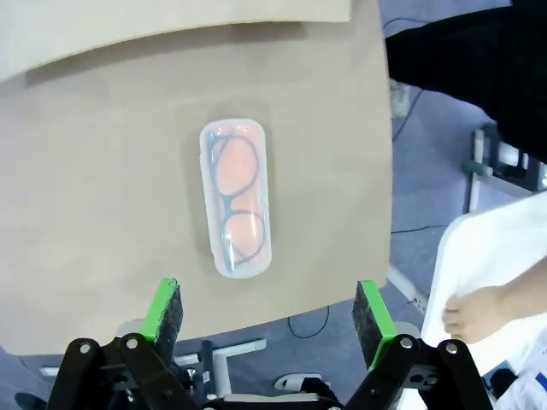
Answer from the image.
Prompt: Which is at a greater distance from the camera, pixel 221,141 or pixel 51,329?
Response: pixel 51,329

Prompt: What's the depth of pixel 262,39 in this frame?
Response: about 26.6 centimetres

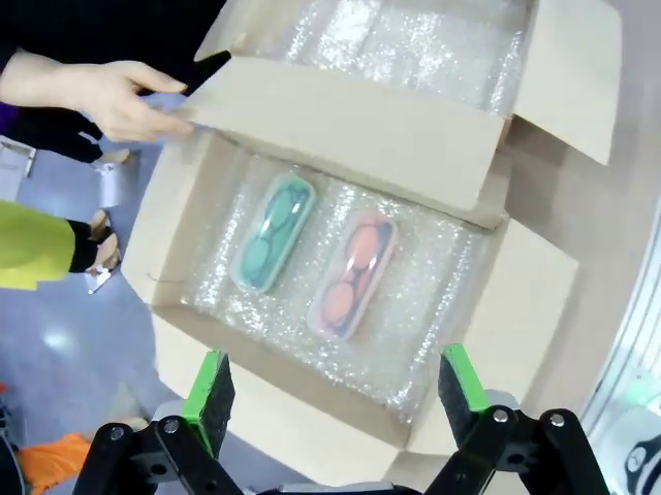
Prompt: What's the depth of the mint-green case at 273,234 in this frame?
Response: about 46.6 centimetres

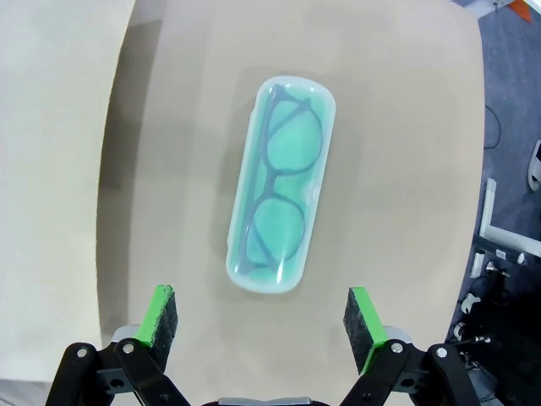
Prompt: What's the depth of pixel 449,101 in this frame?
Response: about 24.6 centimetres

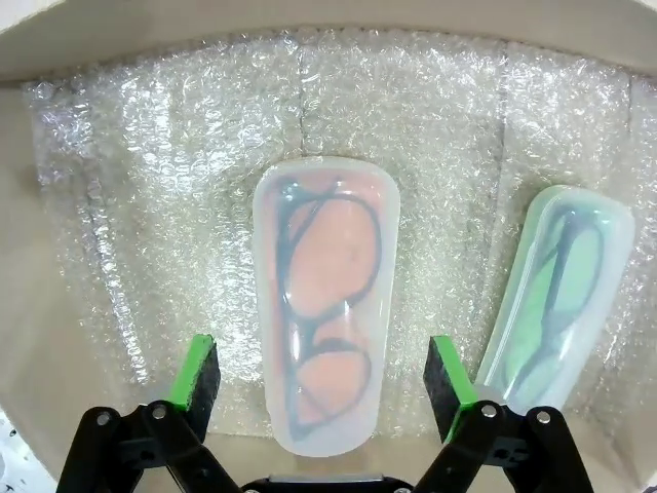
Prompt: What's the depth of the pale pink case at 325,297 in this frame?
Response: about 17.6 centimetres

